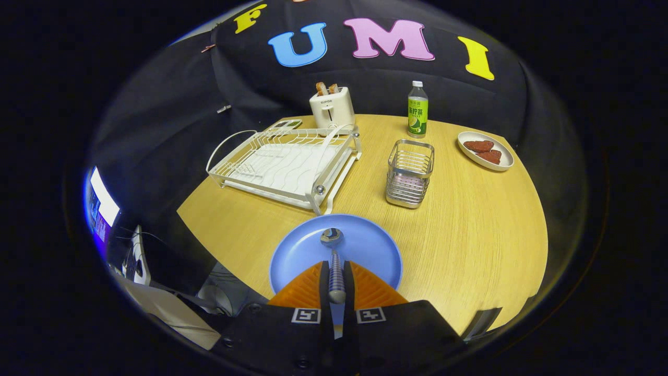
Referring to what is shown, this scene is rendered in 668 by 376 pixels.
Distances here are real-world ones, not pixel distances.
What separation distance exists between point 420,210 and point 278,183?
32.5cm

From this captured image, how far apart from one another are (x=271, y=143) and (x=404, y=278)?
62.1 cm

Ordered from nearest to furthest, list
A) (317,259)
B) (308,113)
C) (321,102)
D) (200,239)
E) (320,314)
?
(320,314) → (317,259) → (200,239) → (321,102) → (308,113)

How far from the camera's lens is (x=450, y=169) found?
341 mm

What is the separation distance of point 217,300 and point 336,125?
66.51 inches

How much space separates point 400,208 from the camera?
29.9 cm

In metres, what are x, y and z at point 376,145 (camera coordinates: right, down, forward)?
(0.109, -0.161, 0.464)

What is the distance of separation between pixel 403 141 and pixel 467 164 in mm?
217

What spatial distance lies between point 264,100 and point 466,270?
1177mm

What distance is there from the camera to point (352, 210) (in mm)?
318

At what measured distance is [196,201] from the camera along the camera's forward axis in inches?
17.66

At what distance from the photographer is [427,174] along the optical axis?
0.221 metres

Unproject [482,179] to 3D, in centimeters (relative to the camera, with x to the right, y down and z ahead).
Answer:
(34.5, -4.2, 29.7)

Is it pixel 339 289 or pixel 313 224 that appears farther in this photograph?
pixel 313 224

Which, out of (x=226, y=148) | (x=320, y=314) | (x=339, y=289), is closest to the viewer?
(x=320, y=314)

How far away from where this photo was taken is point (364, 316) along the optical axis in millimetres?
61

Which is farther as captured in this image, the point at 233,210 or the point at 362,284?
the point at 233,210

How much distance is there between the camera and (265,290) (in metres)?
0.226

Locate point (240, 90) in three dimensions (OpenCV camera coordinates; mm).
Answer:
(-599, -734, 726)

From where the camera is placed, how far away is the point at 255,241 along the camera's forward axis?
30.4 centimetres

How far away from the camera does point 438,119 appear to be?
0.609 metres

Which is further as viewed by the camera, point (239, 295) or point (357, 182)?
point (239, 295)

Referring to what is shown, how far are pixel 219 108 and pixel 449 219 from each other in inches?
48.90
